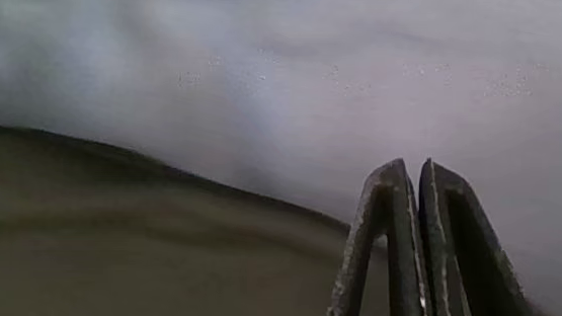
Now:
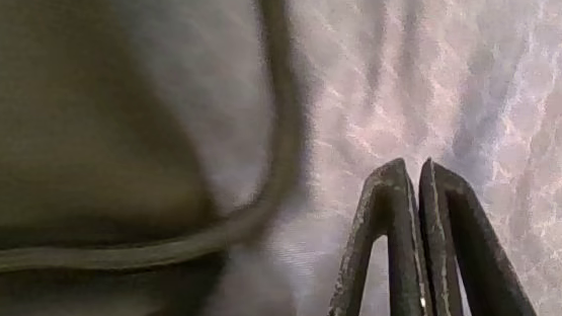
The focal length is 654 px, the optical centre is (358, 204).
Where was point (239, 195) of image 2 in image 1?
out of view
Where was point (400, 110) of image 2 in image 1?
out of view
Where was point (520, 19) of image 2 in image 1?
out of view
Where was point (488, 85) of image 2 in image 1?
out of view
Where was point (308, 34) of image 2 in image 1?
out of view
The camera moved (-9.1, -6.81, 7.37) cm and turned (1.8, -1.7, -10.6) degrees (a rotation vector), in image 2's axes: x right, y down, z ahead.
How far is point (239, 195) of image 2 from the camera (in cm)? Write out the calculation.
In image 1: out of view, so can't triangulate
Estimated depth ≈ 14.7 cm
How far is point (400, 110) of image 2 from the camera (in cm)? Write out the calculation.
In image 1: out of view, so can't triangulate
Estimated depth ≈ 14.6 cm
